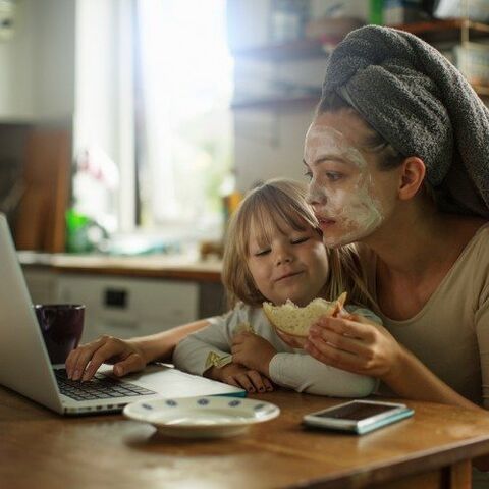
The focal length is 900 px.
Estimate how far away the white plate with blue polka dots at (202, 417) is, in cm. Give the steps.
Edge pixels: (123, 414), (279, 414)
True size ~ 19.2 cm
Size in the image = 279 - 123 = 156 px
Depth = focal length * true size / size in the image = 900 * 19.2 / 156 = 110.8 cm
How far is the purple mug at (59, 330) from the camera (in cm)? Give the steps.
Edge pixels: (59, 303), (59, 364)
True size ~ 10.9 cm
Size in the image = 364 - 303 = 61 px
Depth = focal length * true size / size in the image = 900 * 10.9 / 61 = 160.8 cm
